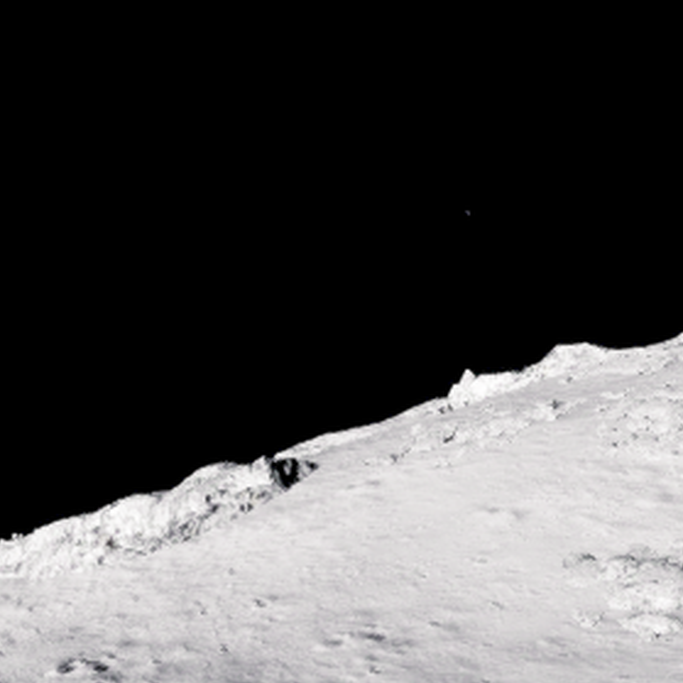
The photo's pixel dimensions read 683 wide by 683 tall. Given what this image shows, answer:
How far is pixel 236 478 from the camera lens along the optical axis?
37.3m

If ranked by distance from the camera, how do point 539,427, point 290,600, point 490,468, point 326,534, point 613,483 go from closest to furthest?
point 290,600 < point 613,483 < point 326,534 < point 490,468 < point 539,427

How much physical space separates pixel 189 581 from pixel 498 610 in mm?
12645

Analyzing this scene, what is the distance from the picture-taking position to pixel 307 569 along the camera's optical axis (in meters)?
26.6

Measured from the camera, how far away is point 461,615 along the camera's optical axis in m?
20.6

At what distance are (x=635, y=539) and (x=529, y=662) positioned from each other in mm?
7208

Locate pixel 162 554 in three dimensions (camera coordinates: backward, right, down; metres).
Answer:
(-33.20, -7.57, 9.16)

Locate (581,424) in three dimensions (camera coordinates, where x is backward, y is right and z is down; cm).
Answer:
(-3397, 1038, 373)

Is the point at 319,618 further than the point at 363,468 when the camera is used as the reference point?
No

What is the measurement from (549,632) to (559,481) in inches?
417

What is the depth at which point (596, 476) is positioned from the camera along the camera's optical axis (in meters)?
28.2

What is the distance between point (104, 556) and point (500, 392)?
88.1ft

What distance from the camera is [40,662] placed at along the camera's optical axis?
2274 cm

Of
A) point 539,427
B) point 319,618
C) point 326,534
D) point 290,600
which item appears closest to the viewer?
point 319,618

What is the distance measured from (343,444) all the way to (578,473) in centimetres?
1922

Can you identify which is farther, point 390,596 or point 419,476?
point 419,476

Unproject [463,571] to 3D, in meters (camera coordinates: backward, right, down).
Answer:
(-23.41, 3.66, 6.95)

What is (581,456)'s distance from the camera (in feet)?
99.9

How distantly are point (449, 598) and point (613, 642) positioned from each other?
5277mm

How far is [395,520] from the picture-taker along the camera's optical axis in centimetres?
2926

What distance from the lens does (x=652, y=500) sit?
25300mm

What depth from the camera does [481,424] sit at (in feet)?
121
